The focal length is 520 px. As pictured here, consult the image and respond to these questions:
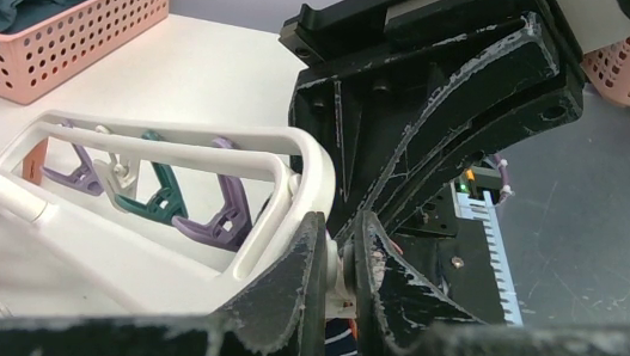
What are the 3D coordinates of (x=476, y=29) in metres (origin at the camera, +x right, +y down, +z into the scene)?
(0.051, -0.047, 0.158)

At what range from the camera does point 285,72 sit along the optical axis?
67.3 centimetres

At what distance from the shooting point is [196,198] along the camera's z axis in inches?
18.54

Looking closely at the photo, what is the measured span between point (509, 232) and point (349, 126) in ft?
1.219

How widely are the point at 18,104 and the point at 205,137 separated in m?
0.395

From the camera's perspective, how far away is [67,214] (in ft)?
0.829

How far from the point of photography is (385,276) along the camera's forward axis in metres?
0.094

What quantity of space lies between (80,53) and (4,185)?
377 millimetres

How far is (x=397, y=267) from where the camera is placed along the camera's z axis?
100 millimetres

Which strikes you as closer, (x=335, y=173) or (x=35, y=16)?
(x=335, y=173)

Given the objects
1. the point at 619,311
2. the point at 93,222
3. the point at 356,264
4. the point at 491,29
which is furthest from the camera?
the point at 619,311

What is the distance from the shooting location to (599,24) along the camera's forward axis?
16.3 cm

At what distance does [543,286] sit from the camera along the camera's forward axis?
46.2 centimetres

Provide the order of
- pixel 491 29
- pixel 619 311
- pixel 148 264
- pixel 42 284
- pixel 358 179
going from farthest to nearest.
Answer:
pixel 619 311, pixel 42 284, pixel 148 264, pixel 358 179, pixel 491 29

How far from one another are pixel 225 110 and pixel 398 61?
17.22 inches

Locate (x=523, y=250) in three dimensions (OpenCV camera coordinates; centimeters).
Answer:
(20.2, 7.0, 49.2)

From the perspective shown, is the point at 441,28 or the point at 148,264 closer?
the point at 441,28

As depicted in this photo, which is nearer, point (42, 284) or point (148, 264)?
point (148, 264)

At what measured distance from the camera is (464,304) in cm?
43.3

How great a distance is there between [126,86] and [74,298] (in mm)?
292

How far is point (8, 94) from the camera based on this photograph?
21.15 inches

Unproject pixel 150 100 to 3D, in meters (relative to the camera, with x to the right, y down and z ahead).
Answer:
(-0.182, -0.086, 0.584)

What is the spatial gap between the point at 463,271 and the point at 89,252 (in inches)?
13.01
